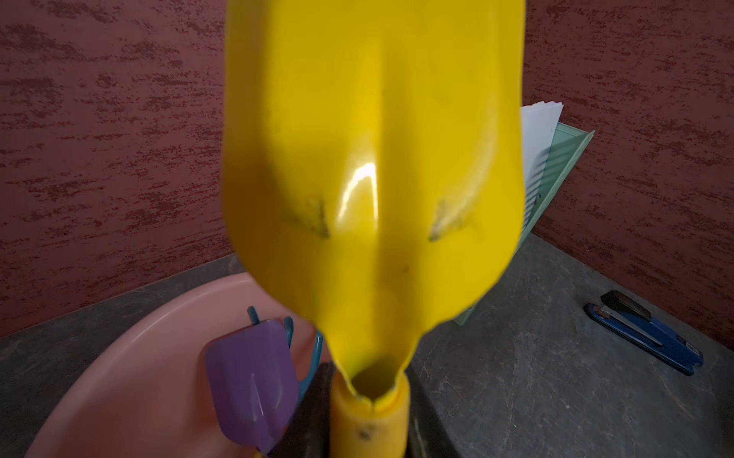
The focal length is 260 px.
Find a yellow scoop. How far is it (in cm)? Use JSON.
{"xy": [373, 158], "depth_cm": 5.5}
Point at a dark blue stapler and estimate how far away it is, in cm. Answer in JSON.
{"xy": [642, 333], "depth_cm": 46.8}
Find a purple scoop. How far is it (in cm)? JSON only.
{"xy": [255, 381], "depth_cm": 22.7}
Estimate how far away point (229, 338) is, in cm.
23.8
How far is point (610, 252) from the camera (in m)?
0.61
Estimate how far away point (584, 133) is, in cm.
48.2
